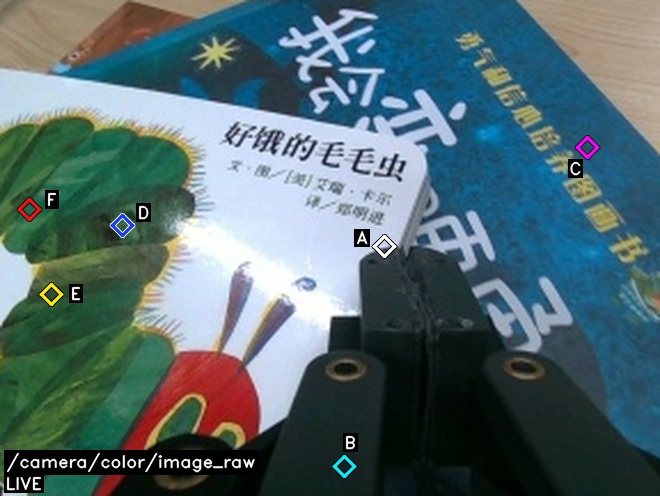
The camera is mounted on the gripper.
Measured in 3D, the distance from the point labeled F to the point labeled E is 4 centimeters.
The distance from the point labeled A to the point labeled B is 5 centimeters.
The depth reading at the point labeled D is 12 centimeters.
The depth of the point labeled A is 10 centimeters.
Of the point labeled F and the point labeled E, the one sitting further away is the point labeled F.
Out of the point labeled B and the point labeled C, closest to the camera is the point labeled B.
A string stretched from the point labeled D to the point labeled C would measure 12 centimeters.
